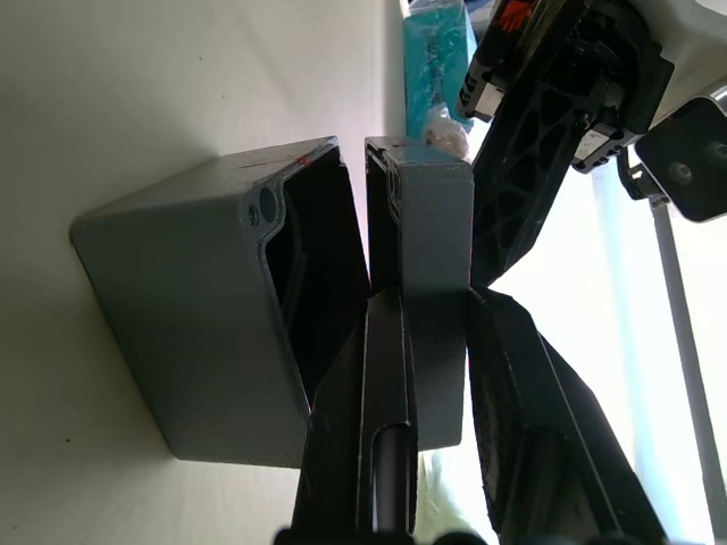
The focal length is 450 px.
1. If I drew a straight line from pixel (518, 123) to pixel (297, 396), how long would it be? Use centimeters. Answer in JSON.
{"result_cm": 9.7}
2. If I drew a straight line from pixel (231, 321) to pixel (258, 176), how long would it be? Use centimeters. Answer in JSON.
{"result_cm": 3.1}
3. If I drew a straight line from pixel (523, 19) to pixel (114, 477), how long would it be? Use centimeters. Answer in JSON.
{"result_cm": 15.7}
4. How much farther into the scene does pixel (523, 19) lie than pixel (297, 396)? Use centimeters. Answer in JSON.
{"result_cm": 2.8}
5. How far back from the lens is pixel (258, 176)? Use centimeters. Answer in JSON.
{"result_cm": 9.3}
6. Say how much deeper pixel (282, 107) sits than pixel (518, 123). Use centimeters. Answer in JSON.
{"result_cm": 7.3}
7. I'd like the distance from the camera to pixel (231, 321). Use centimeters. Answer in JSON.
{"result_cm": 9.1}
